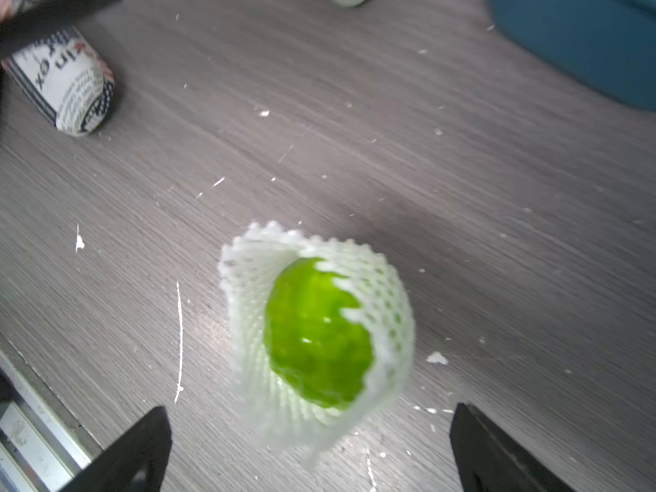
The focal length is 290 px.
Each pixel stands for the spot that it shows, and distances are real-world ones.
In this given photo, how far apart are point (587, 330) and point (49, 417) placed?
0.370 metres

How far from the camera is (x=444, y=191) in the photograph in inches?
7.22

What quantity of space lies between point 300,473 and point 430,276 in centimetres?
14.0

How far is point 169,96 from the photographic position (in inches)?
9.03

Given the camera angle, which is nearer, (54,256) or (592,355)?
(592,355)

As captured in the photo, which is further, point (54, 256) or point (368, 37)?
point (54, 256)

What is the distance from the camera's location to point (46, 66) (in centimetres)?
19.6

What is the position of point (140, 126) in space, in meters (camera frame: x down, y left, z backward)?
(-0.089, 0.150, -0.231)

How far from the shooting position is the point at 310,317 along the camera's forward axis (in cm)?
11.5

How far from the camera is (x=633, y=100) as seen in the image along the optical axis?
0.530 ft

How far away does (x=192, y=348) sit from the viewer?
0.665ft

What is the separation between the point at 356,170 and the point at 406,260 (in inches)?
2.51

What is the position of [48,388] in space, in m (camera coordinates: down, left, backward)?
(0.105, 0.222, -0.222)

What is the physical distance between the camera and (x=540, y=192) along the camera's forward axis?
17.3 cm

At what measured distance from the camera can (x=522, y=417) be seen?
163 millimetres

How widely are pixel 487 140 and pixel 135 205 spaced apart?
252mm

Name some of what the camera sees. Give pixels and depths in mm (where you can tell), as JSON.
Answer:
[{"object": "foam net", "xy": [385, 305]}, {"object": "custard apple", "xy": [317, 332], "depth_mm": 113}, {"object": "printed can", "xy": [63, 91], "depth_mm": 200}]

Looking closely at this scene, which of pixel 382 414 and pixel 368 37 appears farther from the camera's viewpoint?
pixel 368 37
